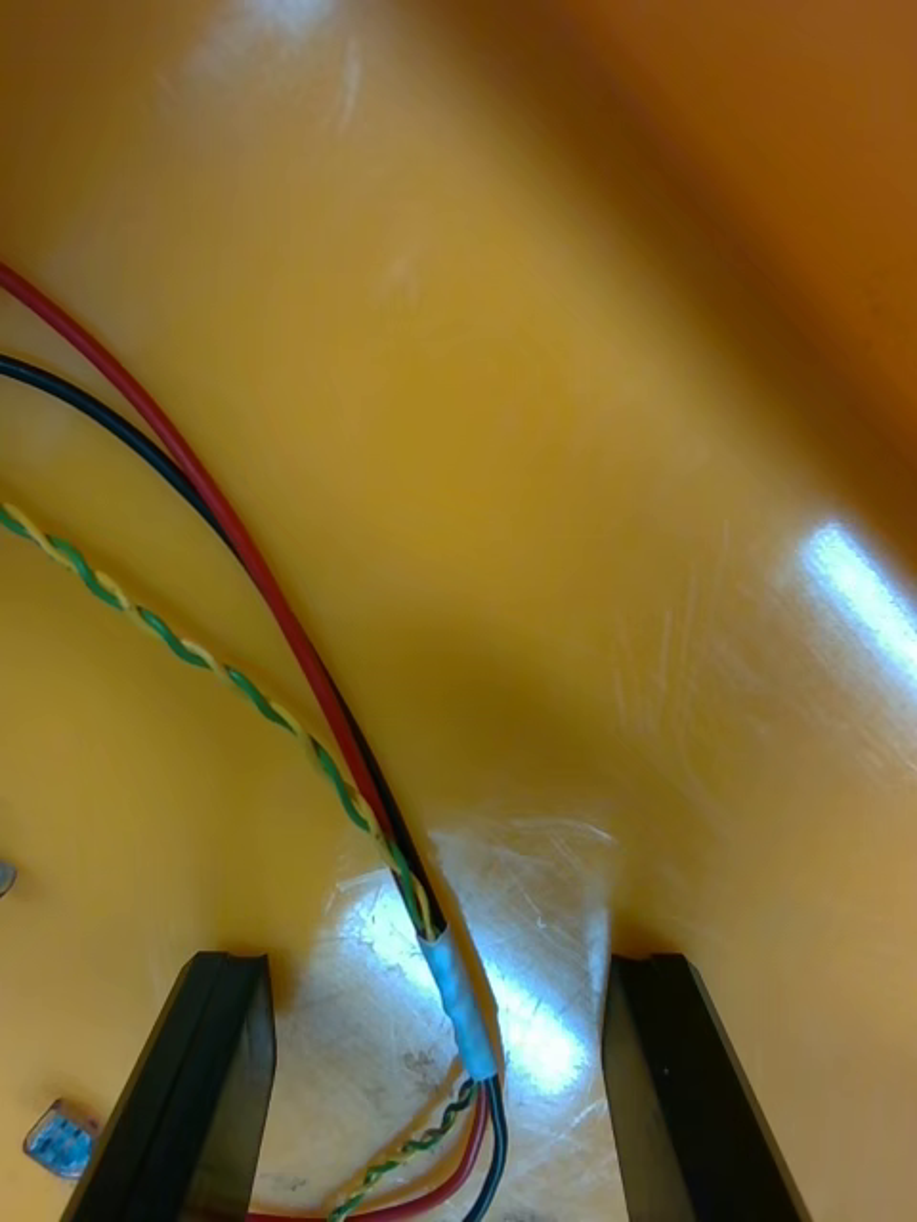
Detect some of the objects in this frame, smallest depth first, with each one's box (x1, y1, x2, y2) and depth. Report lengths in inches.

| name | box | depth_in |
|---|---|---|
| red and black cable | [0, 263, 508, 1222] | 3.2 |
| small blue component | [23, 1100, 99, 1180] | 4.6 |

